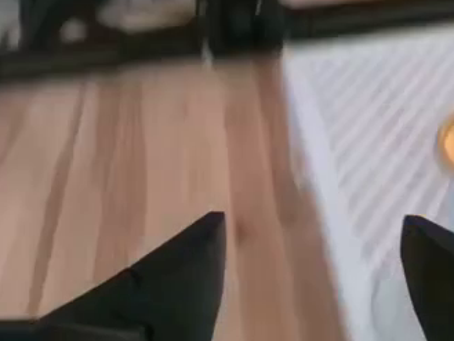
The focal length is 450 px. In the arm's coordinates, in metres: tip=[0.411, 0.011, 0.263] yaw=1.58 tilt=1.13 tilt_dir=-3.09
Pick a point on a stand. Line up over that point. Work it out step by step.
Stand: at (384, 112)
Where the gripper would land: below the image
Gap right in the image ≈ 0.054 m
Gap up in the image ≈ 0.172 m
Image right, in the arm's axes = (cos(yaw), sin(yaw)) = (cos(1.58), sin(1.58)) = (-0.009, 1.000)
Image up, in the arm's axes = (-sin(yaw), cos(yaw)) = (-1.000, -0.009)
Move = gap right × image right + gap up × image up = 0.054 × (-0.009, 1.000) + 0.172 × (-1.000, -0.009) = (-0.172, 0.052) m
New position = tip + move = (0.411, 0.011) + (-0.172, 0.052) = (0.239, 0.063) m
Distance to move = √((-0.172)² + 0.052²) = 0.180 m
Lined up before moving (within 0.02 m)? 0.180 ≥ 0.02, so no
